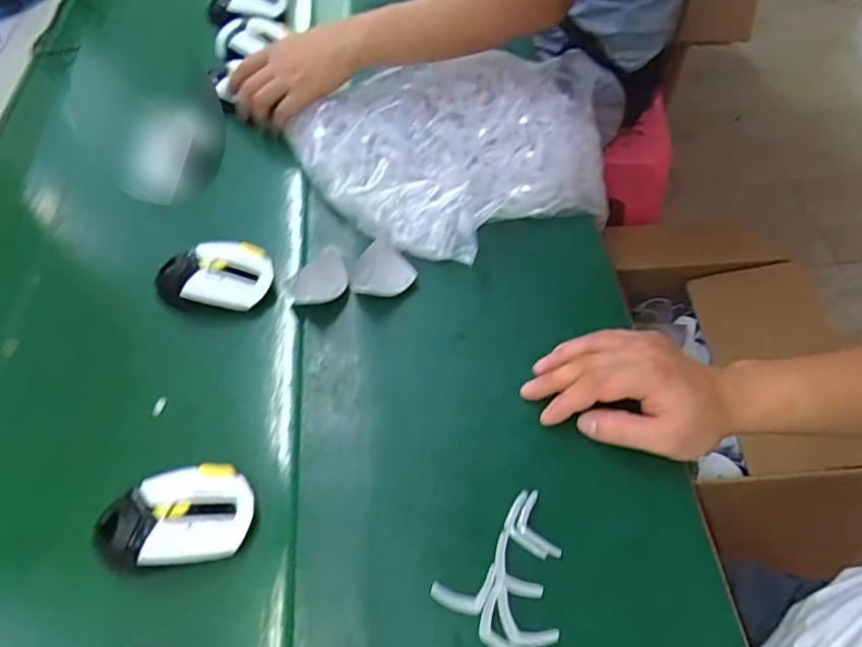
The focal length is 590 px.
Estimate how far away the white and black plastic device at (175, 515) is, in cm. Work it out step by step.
Edge pixels: (95, 526), (256, 506)
Actual size ≈ 12.0 cm
Apparent size = √((256 − 95)² + (526 − 506)²) = 162 px
Depth = focal length × actual size / apparent size = 590 × 12.0 / 162 = 43.7 cm
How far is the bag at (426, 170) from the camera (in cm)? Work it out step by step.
Edge pixels: (285, 136), (607, 82)
Actual size ≈ 36.1 cm
Apparent size = √((607 − 285)² + (136 − 82)²) = 326 px
Depth = focal length × actual size / apparent size = 590 × 36.1 / 326 = 65.3 cm
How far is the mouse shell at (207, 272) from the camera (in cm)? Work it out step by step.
Edge pixels: (160, 269), (273, 282)
Actual size ≈ 11.1 cm
Apparent size = √((273 − 160)² + (282 − 269)²) = 114 px
Depth = focal length × actual size / apparent size = 590 × 11.1 / 114 = 57.4 cm
